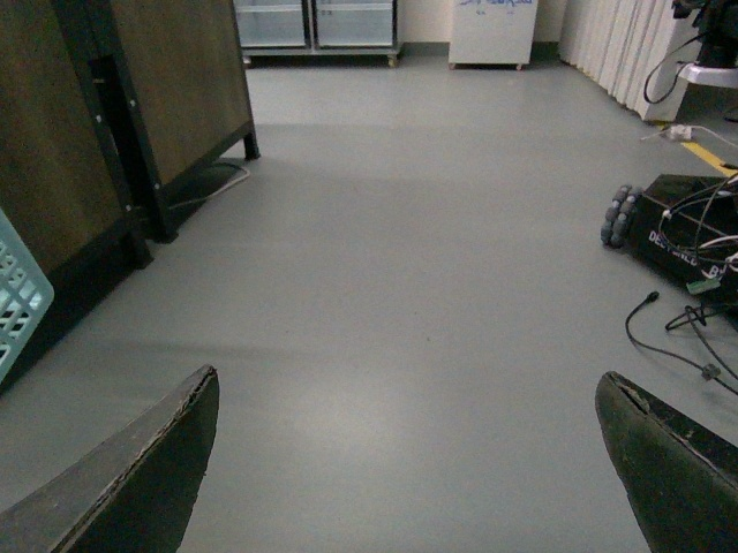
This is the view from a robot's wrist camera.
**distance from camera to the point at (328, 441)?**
Roughly 0.716 m.

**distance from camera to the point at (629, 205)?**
Roughly 1.104 m.

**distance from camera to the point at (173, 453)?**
Roughly 0.079 m.

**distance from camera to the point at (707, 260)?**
Roughly 0.934 m.

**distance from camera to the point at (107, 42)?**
Roughly 0.984 m.

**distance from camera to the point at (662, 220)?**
Roughly 1.004 m.

